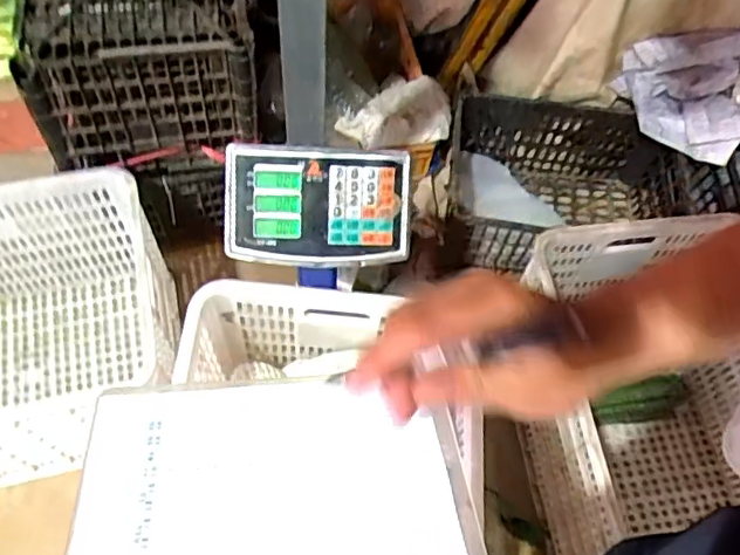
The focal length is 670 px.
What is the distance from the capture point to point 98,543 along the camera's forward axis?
35.7 centimetres

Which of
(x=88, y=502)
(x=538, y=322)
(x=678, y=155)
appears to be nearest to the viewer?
(x=538, y=322)

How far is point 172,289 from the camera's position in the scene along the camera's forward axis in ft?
4.441

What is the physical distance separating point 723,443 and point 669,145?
622mm

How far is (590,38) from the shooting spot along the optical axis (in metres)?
1.240

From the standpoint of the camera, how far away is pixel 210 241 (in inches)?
55.20

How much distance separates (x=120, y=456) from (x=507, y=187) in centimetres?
123.1

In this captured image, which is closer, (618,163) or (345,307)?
(345,307)

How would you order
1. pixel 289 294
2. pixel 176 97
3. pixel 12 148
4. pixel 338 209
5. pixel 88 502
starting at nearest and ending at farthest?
1. pixel 88 502
2. pixel 338 209
3. pixel 289 294
4. pixel 176 97
5. pixel 12 148

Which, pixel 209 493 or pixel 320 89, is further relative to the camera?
pixel 320 89

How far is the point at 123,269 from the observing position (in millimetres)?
1345

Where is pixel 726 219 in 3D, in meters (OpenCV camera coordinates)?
(0.612, -0.100, 1.153)

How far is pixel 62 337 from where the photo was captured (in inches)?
51.75

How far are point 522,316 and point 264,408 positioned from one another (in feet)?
0.599

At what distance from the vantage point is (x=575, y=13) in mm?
1285

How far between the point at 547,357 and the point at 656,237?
3.066ft

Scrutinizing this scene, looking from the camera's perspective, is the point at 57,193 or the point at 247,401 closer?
the point at 247,401

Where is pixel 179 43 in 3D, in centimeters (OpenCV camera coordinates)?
(-28.3, -34.7, 99.8)

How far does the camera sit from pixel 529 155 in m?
1.498

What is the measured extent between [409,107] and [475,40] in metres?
0.220

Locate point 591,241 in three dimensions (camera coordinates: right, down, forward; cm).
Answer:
(38.2, -6.1, 115.5)

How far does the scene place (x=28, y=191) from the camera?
1109mm

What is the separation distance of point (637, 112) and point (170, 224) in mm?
956
